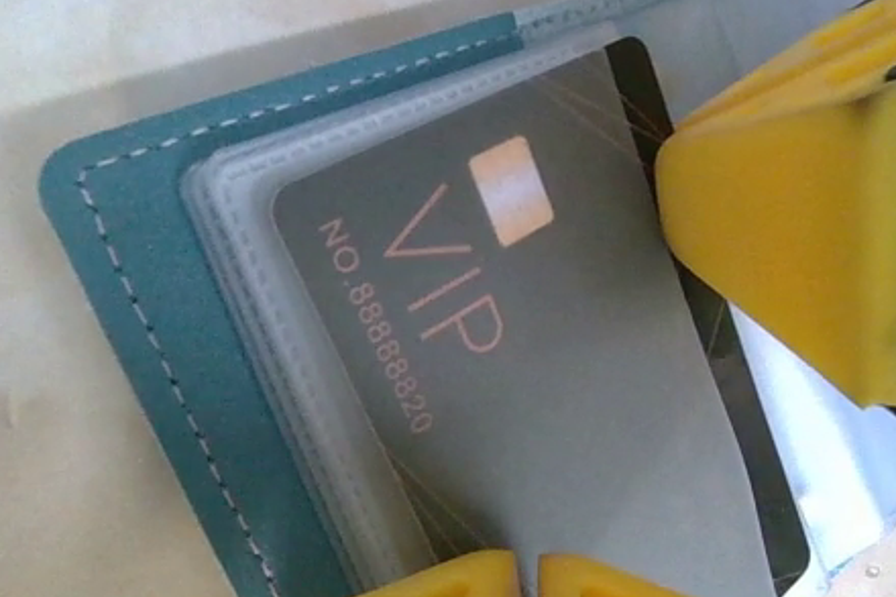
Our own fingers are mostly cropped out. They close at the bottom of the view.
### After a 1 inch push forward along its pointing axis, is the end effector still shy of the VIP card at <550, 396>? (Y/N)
N

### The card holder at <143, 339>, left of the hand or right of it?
left

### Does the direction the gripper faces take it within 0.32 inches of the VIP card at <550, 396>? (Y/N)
N

